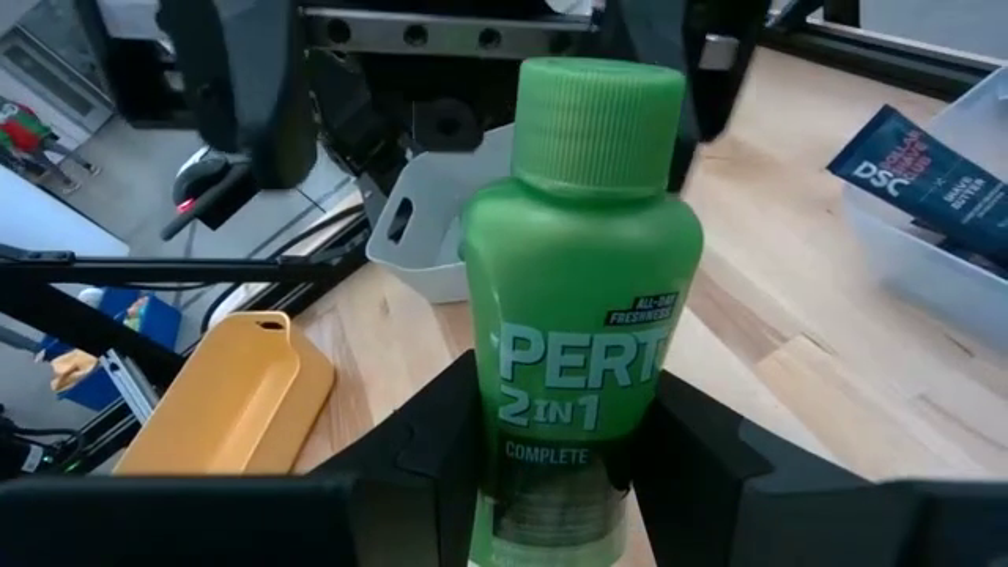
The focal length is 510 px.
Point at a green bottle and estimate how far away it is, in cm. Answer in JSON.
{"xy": [583, 243], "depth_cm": 6.6}
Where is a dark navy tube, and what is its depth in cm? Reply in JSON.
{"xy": [893, 159], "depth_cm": 26.2}
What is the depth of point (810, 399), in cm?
28.2
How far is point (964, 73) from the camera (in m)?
0.338
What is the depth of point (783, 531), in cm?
5.1
